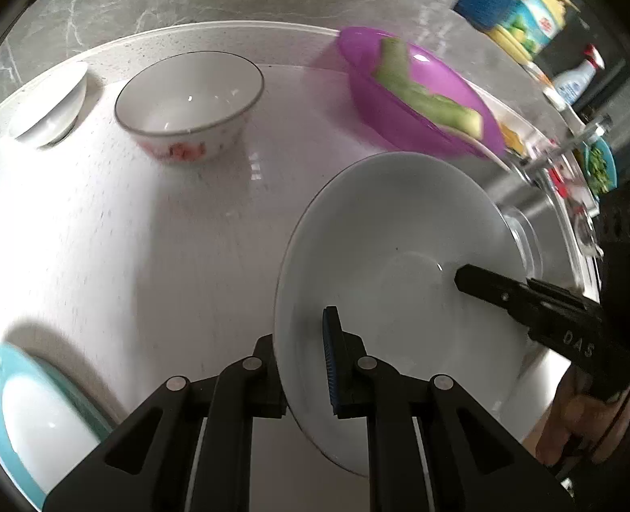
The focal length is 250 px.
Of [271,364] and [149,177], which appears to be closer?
[271,364]

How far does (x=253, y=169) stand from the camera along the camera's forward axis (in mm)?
183

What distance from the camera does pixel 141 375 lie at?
0.381 ft

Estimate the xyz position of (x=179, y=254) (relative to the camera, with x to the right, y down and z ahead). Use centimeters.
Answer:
(-9.0, -0.1, 14.8)

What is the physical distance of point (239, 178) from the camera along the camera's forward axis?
0.178 m

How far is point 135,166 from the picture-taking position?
154 mm

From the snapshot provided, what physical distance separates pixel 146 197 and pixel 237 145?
3.36 inches

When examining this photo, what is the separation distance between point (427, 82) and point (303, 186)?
0.239 metres

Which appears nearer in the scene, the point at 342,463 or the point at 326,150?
the point at 342,463

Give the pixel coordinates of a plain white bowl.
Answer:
(50, 106)

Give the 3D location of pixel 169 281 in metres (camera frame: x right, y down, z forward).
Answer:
(-0.094, 0.016, 0.141)

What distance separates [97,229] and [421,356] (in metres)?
0.241

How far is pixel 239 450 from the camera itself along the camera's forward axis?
4.1 centimetres

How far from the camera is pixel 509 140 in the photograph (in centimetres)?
39.1

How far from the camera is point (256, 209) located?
174mm

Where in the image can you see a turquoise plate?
(31, 416)

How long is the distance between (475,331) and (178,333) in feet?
0.633

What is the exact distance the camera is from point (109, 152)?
149 millimetres

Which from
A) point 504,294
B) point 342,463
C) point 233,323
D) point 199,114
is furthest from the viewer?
point 199,114
